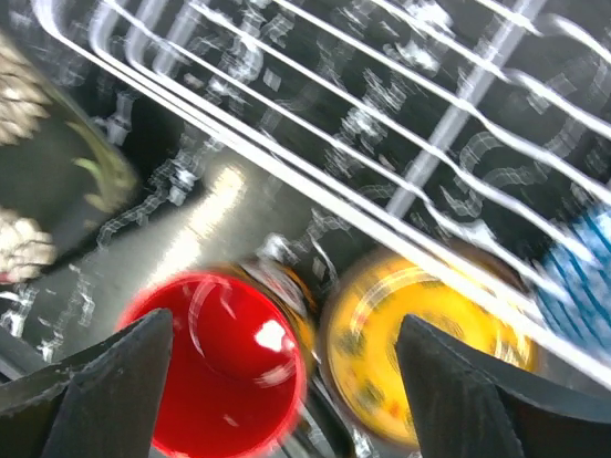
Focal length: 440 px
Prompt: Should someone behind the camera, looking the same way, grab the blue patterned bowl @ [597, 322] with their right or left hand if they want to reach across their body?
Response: left

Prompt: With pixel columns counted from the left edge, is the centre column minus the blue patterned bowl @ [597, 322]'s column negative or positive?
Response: negative

